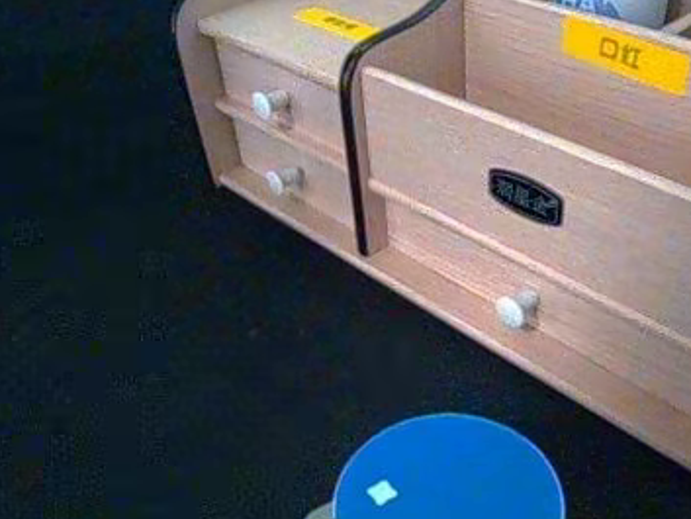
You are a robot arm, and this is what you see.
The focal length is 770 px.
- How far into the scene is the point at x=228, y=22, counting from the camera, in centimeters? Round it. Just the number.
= 35
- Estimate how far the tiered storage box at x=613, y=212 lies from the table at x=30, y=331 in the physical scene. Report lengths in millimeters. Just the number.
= 238
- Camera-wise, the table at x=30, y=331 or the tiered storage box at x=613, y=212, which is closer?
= tiered storage box
